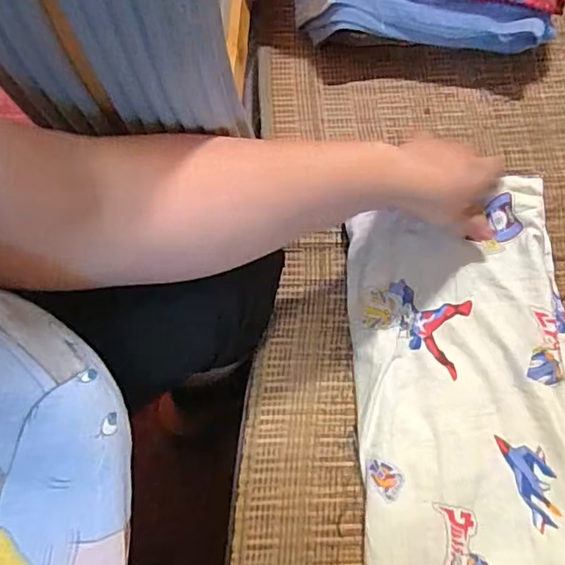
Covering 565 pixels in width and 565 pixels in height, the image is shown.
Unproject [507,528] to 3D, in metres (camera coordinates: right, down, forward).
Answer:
(0.177, 0.186, 0.427)

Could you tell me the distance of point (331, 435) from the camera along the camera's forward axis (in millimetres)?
468

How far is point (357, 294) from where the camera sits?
0.482m

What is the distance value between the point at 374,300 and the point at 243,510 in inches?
7.64

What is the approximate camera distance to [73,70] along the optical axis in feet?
1.033

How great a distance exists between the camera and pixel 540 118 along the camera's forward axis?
1.701 feet

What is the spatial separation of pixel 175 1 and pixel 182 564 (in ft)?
2.278

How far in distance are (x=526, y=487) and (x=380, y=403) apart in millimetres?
131

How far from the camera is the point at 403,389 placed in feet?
1.504

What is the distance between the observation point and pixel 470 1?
477 mm

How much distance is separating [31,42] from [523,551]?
467 mm

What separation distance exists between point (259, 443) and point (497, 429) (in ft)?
0.632

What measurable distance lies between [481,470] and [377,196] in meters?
0.236

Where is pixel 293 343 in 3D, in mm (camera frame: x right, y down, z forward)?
(15, 50, 492)

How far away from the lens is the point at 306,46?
0.549 m

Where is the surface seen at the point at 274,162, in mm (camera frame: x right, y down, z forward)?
(-2, -79, 356)

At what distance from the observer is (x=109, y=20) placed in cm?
27.6

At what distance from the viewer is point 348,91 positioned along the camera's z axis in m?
0.541
